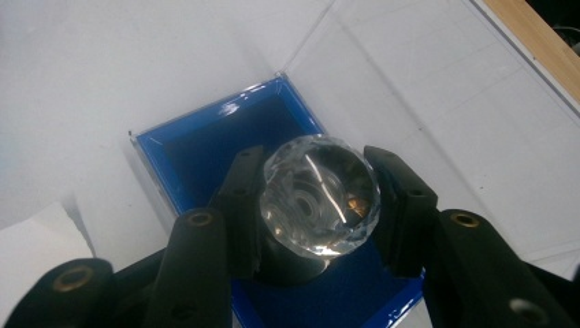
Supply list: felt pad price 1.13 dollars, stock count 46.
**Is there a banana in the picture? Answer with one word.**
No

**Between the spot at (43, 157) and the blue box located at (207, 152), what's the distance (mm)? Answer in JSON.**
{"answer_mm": 76}

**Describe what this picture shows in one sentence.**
A black gripper holds a clear faceted object above a shiny blue box-like item on a white surface.

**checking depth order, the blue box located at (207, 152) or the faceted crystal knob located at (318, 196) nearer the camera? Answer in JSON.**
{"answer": "faceted crystal knob"}

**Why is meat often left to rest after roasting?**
Resting lets the juices settle back into the meat so it stays moist when sliced.

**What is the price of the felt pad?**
The felt pad costs 1.13 dollars.

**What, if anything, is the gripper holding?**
The gripper is holding a clear, faceted crystal-like object between its black fingers.

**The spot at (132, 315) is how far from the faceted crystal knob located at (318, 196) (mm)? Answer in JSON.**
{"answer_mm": 54}

